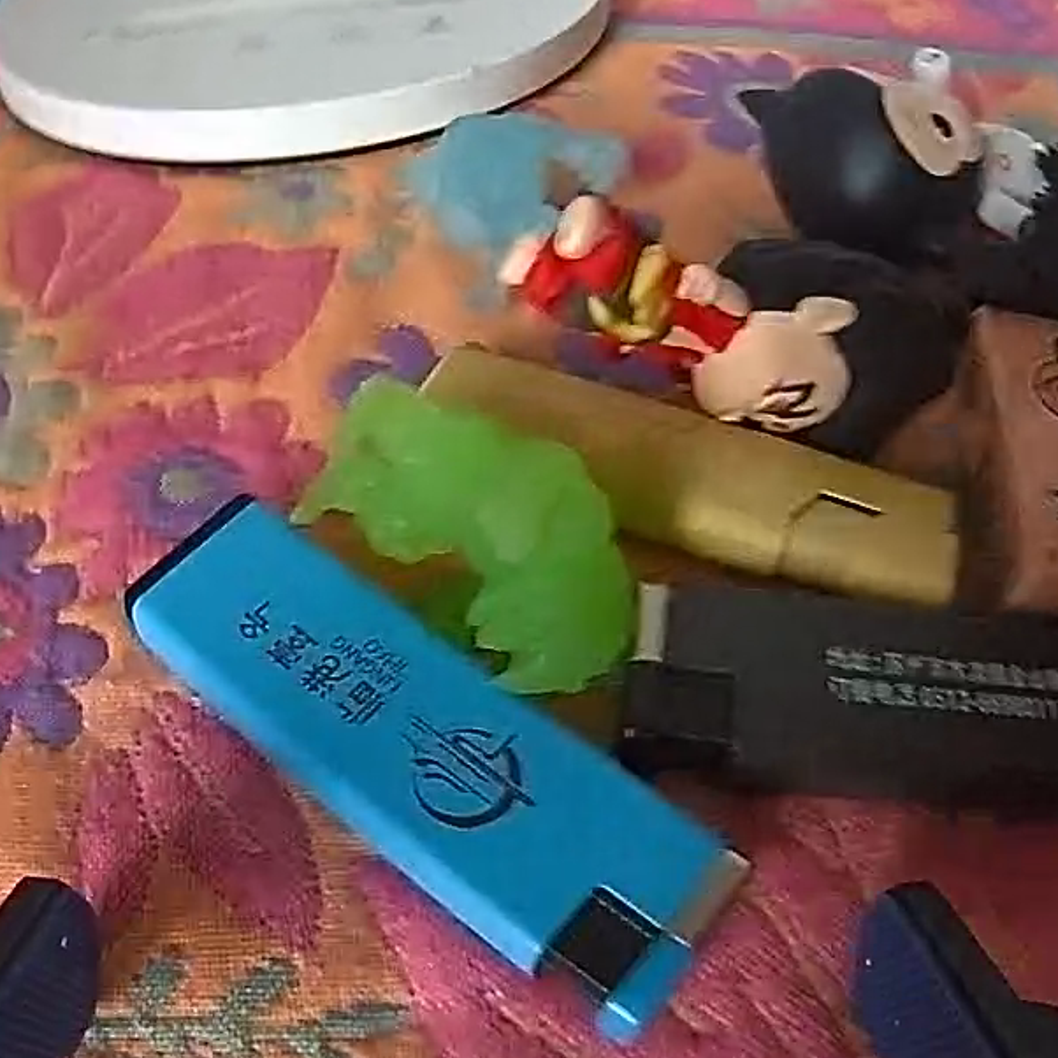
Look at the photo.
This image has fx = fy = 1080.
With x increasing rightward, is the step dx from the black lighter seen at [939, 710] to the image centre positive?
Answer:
no
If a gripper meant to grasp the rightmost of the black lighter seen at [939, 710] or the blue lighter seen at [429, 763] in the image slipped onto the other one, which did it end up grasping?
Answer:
the blue lighter
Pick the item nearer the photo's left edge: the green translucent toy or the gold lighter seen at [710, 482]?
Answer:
the green translucent toy
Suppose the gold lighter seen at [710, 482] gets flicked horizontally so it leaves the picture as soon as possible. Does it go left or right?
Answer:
right
